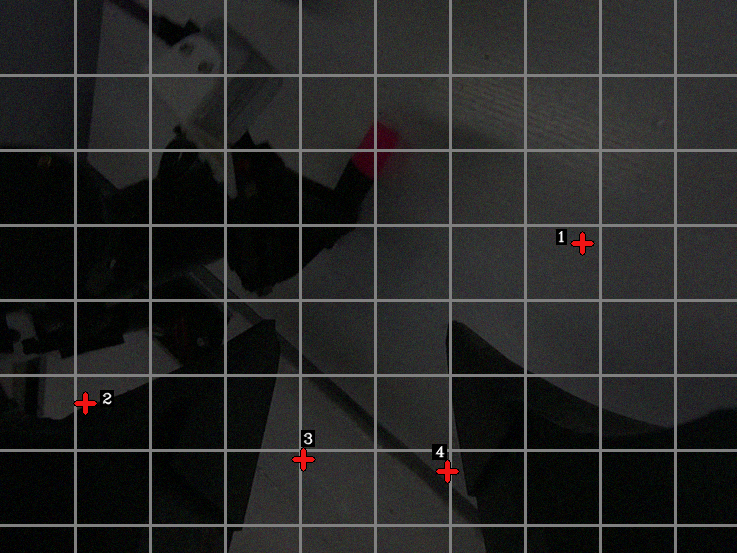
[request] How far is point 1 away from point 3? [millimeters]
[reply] ~317 mm
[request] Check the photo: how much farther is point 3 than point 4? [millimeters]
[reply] ~87 mm
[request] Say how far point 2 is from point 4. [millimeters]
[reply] ~659 mm
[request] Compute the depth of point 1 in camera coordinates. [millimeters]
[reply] ~264 mm
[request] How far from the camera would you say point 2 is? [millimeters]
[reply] ~728 mm
